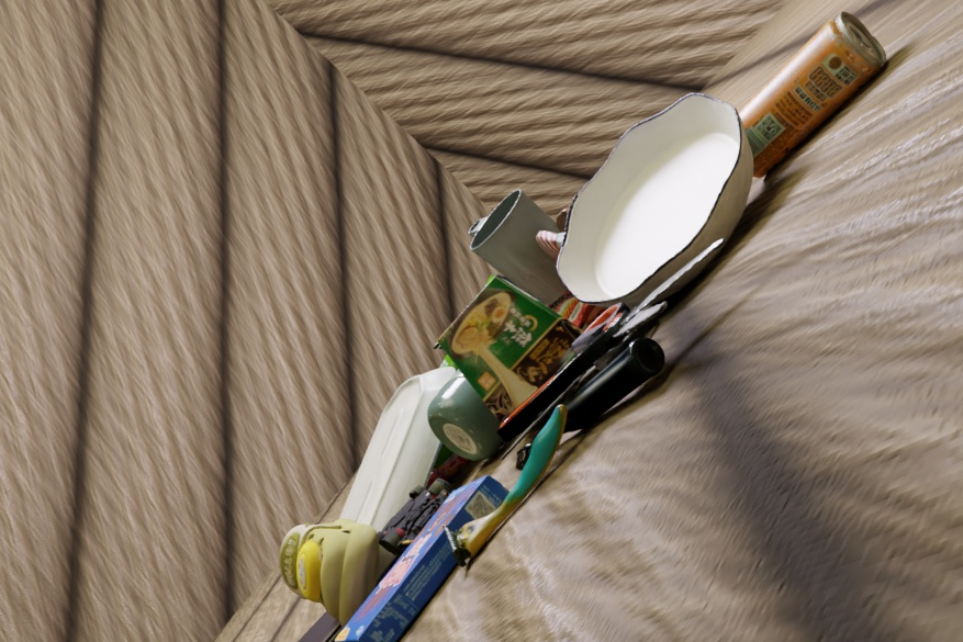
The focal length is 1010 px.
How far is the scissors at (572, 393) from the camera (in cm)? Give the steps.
Opposite edges: (498, 435), (665, 305)
True size parallel to the image plane: about 17.4 cm
Size in the image = sqrt((665 - 498)^2 + (435 - 305)^2) = 212 px
Distance = focal length * true size / size in the image = 1010 * 17.4 / 212 = 82.9 cm
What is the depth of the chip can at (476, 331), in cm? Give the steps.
Opposite edges: (482, 290), (469, 460)
True size parallel to the image plane: about 19.8 cm
Size in the image = sqrt((482 - 469)^2 + (460 - 290)^2) = 170 px
Distance = focal length * true size / size in the image = 1010 * 19.8 / 170 = 117.6 cm
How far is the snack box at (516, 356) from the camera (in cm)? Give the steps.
Opposite edges: (558, 313), (482, 400)
True size parallel to the image plane: about 10.3 cm
Size in the image = sqrt((558 - 482)^2 + (400 - 313)^2) = 116 px
Distance = focal length * true size / size in the image = 1010 * 10.3 / 116 = 89.7 cm
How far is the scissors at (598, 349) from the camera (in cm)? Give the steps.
Opposite edges: (501, 438), (718, 239)
True size parallel to the image plane: about 20.7 cm
Size in the image = sqrt((718 - 501)^2 + (438 - 239)^2) = 294 px
Distance = focal length * true size / size in the image = 1010 * 20.7 / 294 = 71.1 cm
